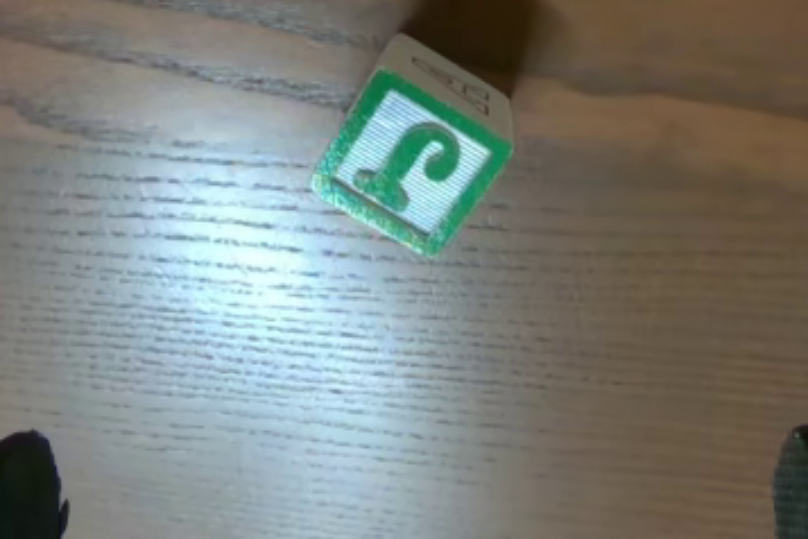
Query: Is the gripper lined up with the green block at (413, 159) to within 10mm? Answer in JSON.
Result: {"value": false}
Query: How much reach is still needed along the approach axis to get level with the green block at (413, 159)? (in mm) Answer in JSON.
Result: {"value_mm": 59}
